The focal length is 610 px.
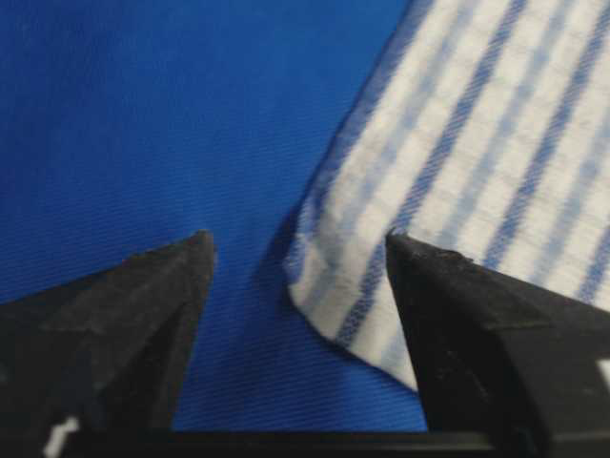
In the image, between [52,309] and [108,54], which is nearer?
[52,309]

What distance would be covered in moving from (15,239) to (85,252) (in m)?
0.02

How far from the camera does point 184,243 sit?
14.8 cm

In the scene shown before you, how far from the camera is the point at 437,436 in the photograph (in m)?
0.10

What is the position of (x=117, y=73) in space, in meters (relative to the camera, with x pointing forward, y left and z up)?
(0.167, 0.049, 0.042)

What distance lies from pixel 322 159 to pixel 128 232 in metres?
0.06

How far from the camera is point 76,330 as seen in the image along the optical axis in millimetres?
94

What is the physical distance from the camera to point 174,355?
0.13 metres

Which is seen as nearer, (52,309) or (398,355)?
(52,309)

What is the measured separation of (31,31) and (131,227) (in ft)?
0.21

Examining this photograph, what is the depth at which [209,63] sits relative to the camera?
0.554 feet

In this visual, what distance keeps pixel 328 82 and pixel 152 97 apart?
49mm

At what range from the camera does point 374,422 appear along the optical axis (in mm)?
155

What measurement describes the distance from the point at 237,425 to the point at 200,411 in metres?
0.01

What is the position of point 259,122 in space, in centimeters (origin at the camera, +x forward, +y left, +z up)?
(16.9, 1.0, 2.8)

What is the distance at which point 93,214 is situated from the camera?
16.2cm

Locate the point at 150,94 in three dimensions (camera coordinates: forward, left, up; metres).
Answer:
(0.167, 0.040, 0.036)

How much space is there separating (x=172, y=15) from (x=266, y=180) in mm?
54

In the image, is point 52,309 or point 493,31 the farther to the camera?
point 493,31

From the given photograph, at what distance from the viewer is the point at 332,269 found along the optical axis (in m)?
0.16

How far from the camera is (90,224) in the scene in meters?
0.16
